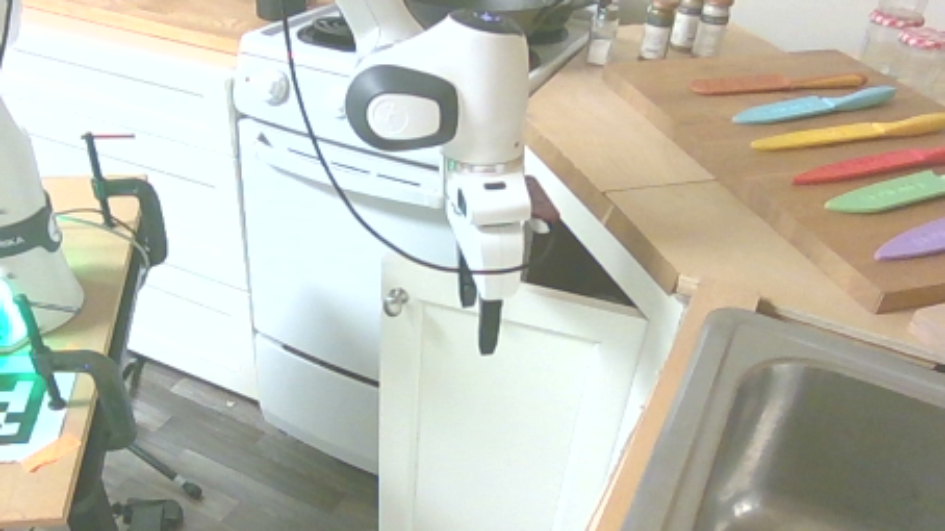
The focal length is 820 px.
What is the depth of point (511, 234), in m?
0.796
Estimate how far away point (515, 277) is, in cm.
81.3
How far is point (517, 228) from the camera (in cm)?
79.9
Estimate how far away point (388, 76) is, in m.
0.755
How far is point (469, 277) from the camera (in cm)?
96.9
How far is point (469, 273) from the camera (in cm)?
96.6
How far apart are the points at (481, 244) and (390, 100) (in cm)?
16.0
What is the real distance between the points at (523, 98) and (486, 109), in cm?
4.0
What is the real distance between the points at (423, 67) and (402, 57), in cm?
2.2
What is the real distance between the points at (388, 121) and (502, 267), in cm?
17.8
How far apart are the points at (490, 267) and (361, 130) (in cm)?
18.2
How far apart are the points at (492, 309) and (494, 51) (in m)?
0.267
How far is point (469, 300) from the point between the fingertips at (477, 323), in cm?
4.1
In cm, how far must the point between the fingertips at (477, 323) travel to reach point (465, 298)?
4.2
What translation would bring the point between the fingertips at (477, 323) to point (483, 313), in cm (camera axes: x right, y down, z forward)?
0.1, -1.1, -7.6
